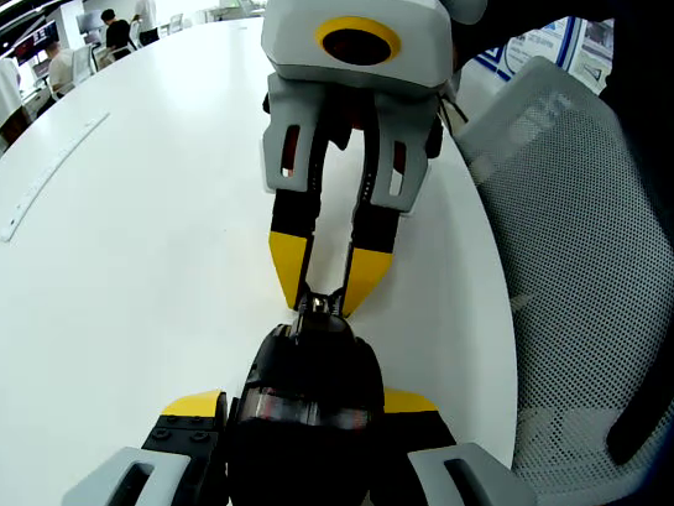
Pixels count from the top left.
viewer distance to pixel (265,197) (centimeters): 20.3
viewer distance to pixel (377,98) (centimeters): 10.1
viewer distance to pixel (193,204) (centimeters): 19.4
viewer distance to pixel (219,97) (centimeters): 30.5
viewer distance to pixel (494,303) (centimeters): 17.4
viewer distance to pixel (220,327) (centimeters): 14.6
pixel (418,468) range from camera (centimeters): 4.8
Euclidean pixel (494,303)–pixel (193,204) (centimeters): 25.4
